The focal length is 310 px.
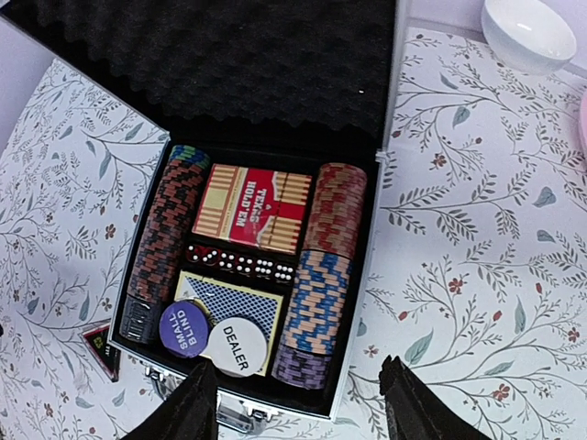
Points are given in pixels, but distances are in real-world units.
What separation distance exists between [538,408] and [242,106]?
360 mm

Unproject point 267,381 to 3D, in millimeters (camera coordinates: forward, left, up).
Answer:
(207, 20, -120)

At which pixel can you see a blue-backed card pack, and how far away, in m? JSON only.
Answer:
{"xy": [229, 299], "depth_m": 0.232}

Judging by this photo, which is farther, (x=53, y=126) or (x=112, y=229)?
(x=53, y=126)

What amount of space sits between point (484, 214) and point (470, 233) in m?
0.02

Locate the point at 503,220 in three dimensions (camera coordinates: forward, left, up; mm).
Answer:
(236, -185, -2)

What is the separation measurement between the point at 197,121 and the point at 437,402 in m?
0.27

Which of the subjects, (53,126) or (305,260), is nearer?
(305,260)

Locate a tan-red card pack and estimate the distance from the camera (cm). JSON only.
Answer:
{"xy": [253, 207], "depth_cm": 25.0}

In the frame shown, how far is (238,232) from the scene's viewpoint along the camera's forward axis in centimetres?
24.7

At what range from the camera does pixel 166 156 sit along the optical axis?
281 millimetres

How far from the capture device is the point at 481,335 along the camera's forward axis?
0.699 feet

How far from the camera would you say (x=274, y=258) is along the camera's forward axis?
24.5 cm

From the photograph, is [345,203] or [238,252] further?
[238,252]

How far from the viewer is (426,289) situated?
0.23 meters

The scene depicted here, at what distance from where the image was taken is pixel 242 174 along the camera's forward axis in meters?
0.26

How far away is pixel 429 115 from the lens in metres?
0.28

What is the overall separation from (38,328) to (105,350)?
0.13m

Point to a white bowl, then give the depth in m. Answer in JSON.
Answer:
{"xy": [529, 33], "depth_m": 0.255}

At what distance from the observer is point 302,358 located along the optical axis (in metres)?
0.19

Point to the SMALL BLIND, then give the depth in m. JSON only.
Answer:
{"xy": [183, 329], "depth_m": 0.227}
